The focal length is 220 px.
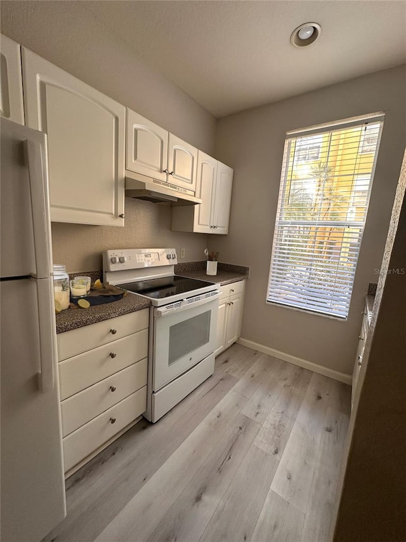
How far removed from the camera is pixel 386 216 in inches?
73.2

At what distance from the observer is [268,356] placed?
255cm

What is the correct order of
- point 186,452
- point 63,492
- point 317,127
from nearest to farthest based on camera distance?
point 63,492, point 186,452, point 317,127

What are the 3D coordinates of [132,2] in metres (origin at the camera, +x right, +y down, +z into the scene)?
(-0.45, -1.71, 1.39)

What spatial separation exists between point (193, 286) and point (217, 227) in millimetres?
965

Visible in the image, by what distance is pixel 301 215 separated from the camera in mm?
2266

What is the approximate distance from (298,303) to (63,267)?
2196 millimetres

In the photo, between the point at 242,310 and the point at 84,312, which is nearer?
the point at 84,312

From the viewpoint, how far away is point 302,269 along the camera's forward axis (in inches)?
90.0

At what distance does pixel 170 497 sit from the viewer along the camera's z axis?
3.79ft

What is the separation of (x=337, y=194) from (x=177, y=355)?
205 centimetres

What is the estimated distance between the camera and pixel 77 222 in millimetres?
1322

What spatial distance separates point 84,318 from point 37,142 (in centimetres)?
77

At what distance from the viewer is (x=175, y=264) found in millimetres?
2330

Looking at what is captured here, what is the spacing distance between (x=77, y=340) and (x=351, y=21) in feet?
8.32

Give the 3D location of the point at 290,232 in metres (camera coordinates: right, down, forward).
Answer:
(0.95, -0.42, 2.34)

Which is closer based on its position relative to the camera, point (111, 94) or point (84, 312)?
point (84, 312)

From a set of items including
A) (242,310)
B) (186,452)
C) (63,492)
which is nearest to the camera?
(63,492)

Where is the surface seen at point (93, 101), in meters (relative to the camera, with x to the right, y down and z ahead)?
(-0.65, -1.01, 1.29)

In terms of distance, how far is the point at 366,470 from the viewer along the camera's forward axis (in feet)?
1.43

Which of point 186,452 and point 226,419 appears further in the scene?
point 226,419

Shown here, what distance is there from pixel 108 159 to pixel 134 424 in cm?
183

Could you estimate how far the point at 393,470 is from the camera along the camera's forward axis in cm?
42
